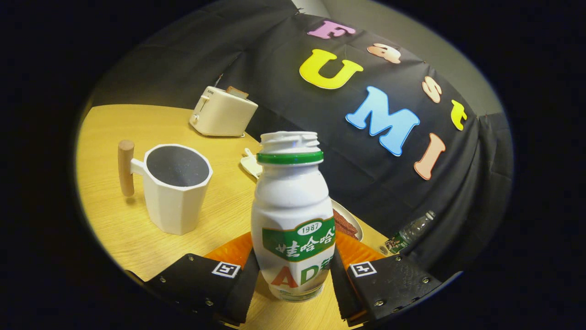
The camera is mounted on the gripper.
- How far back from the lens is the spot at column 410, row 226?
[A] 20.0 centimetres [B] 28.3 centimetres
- B
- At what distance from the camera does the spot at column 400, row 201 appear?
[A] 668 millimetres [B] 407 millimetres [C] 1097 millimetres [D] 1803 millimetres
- A
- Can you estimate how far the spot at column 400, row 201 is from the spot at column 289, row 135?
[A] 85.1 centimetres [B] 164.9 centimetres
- A
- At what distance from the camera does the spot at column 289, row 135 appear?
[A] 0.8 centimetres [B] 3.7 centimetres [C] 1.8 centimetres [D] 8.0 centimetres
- D
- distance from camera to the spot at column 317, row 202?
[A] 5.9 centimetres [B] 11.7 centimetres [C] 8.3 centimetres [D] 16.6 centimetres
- C
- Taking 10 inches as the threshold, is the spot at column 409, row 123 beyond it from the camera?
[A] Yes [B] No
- A
